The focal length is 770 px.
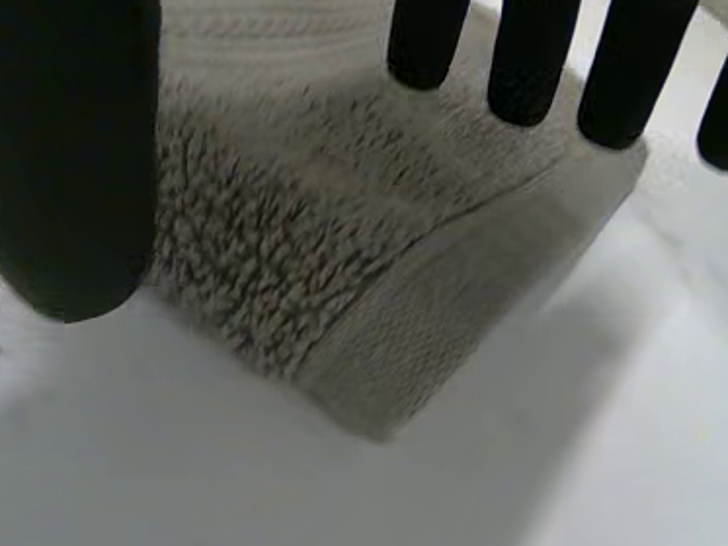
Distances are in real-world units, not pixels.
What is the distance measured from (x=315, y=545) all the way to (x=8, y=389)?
0.048 meters

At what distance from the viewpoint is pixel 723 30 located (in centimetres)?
53.2

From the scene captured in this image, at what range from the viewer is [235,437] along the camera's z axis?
0.120m

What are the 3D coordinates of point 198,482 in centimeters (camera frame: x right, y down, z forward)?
(-2.3, 3.0, 11.2)

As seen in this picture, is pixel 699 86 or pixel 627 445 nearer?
pixel 627 445

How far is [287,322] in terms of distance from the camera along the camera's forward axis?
138 mm

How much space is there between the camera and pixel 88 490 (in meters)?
0.105

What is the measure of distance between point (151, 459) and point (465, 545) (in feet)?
0.171

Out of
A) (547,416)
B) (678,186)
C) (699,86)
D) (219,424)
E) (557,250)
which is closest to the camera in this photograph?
(219,424)

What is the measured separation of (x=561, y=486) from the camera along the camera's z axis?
0.144 meters

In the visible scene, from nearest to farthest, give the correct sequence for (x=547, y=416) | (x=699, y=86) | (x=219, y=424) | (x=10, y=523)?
(x=10, y=523), (x=219, y=424), (x=547, y=416), (x=699, y=86)

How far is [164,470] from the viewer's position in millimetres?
111

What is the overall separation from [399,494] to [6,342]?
64 millimetres

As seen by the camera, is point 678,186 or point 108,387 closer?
point 108,387

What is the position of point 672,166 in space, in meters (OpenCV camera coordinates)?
(0.118, -0.041, 0.285)

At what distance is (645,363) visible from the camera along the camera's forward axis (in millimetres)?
185

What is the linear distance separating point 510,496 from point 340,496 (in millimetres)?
34

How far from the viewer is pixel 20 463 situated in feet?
0.339

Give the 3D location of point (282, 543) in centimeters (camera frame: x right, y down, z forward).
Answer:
(-1.2, 3.9, 11.2)

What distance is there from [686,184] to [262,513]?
22.4 cm

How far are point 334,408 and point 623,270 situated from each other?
11.4cm

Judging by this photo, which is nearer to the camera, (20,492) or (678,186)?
(20,492)

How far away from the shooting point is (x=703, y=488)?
163mm
